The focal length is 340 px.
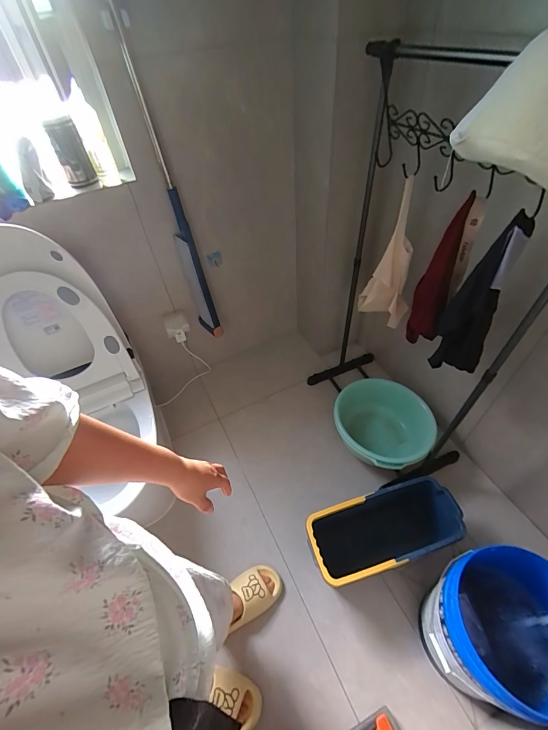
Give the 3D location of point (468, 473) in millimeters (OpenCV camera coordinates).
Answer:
(771, 429, 1339)

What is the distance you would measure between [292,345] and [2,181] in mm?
1271

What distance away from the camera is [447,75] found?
0.819m

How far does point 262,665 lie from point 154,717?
1026mm

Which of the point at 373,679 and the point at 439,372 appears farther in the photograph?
the point at 439,372

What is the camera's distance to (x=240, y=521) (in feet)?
4.128

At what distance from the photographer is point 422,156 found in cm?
85.2

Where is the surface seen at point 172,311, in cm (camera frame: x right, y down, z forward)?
(-44.2, -23.6, 145.5)

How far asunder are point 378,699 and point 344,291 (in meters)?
1.469

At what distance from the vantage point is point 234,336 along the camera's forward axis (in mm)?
1789

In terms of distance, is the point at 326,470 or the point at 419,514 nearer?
the point at 419,514

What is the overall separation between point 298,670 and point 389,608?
331 millimetres

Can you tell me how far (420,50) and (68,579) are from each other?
1.110 meters

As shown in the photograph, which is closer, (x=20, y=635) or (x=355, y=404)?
(x=20, y=635)

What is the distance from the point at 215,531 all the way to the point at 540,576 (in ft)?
3.117

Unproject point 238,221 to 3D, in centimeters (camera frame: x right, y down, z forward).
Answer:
(-13.3, -53.5, 123.9)

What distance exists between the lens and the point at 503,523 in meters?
1.223

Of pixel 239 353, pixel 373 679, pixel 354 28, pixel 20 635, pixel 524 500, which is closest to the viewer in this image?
pixel 20 635

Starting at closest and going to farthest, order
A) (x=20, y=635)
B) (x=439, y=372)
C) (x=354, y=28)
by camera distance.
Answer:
1. (x=20, y=635)
2. (x=354, y=28)
3. (x=439, y=372)

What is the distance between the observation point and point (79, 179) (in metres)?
1.033

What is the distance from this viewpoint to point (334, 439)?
1.463m

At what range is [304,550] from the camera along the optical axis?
1187 millimetres

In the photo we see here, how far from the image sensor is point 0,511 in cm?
18.6
